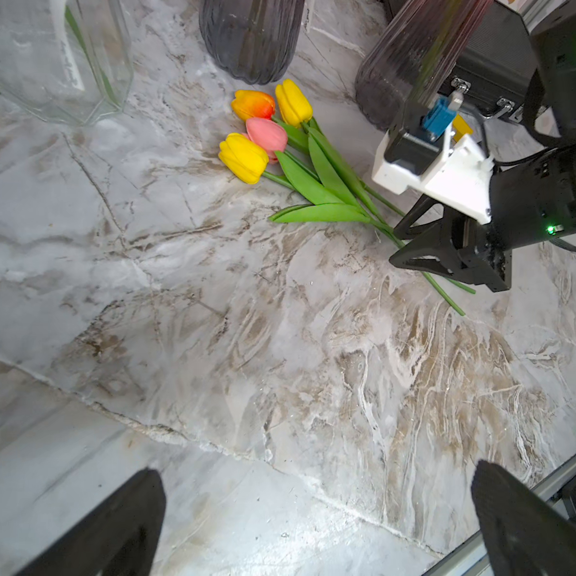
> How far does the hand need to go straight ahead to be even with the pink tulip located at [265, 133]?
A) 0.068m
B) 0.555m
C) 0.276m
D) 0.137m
C
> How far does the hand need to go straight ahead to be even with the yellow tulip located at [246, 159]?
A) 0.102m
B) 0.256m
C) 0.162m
B
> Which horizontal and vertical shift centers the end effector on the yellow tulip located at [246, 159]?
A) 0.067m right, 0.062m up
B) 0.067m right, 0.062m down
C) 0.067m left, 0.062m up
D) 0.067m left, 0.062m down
C
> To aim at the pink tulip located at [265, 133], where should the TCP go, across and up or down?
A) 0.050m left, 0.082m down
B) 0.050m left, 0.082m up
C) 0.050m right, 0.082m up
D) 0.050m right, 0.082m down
B
